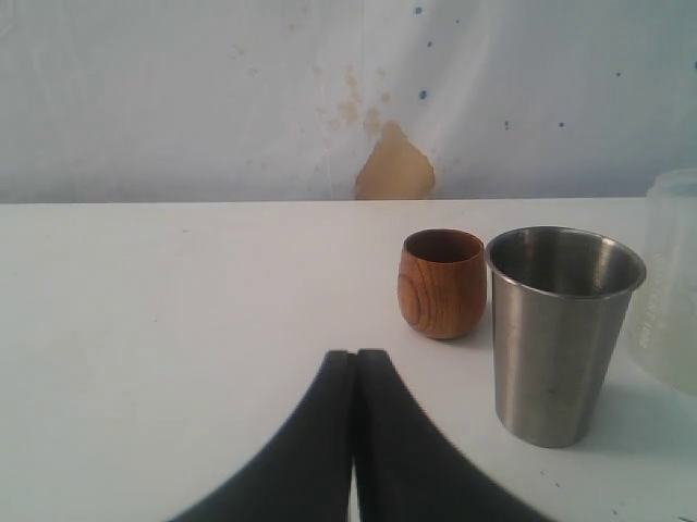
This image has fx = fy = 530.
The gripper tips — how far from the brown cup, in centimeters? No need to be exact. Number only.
30
